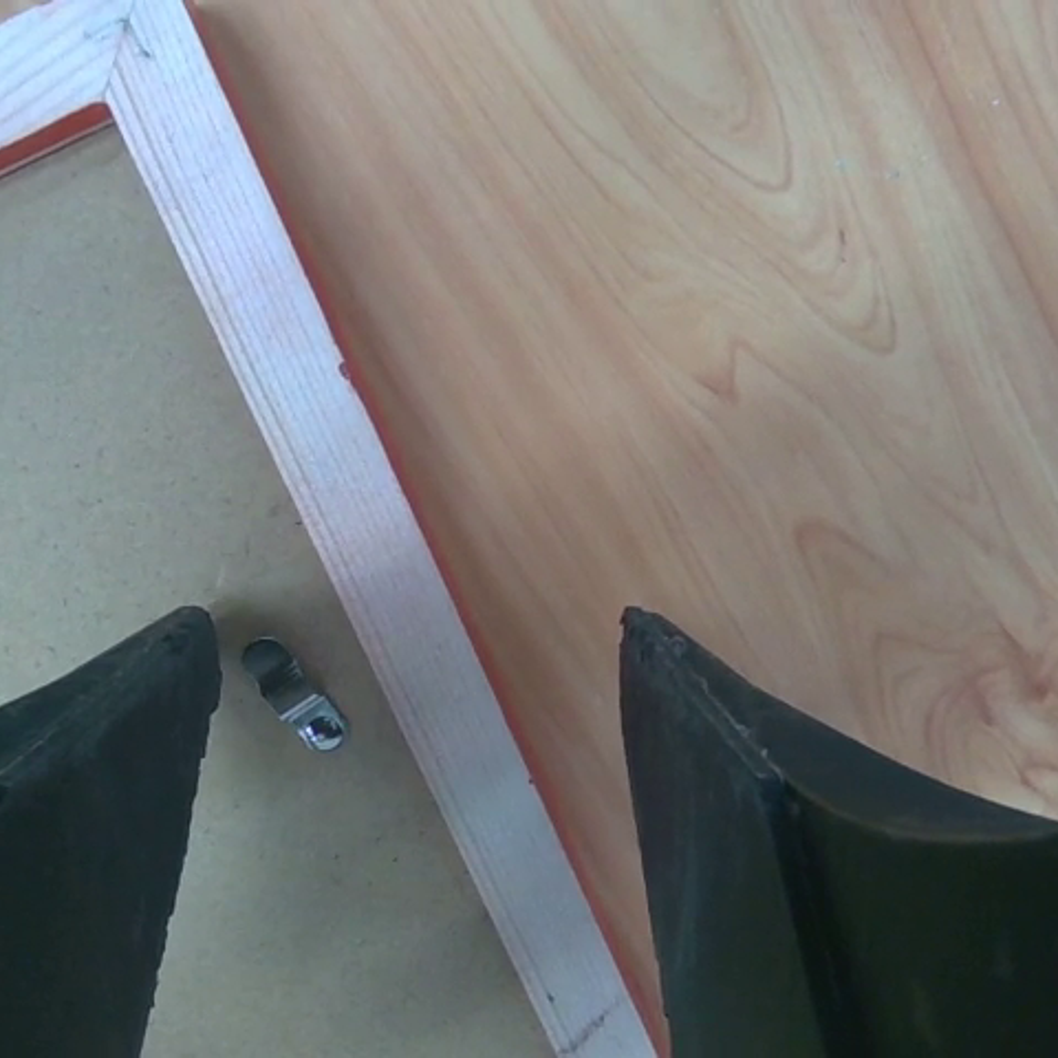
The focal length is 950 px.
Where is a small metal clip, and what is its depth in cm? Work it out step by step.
Pixel: (307, 710)
Edge pixels: (251, 644), (336, 745)
Size in the image = √((336 - 251)² + (745 - 644)²) = 132 px
Actual size ≈ 2.2 cm
Depth = focal length · actual size / size in the image = 950 · 2.2 / 132 = 15.8 cm
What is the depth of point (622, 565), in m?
0.160
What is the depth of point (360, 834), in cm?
16.1
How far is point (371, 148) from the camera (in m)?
0.149
